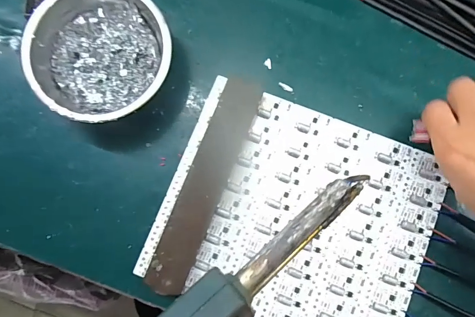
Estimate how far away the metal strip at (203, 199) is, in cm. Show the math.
Edges: (247, 83), (158, 294)
True size ≈ 20.7 cm
Apparent size = √((247 − 158)² + (294 − 83)²) = 229 px
Focal length ≈ 340 px
Distance = focal length × true size ÷ apparent size = 340 × 20.7 ÷ 229 = 30.7 cm
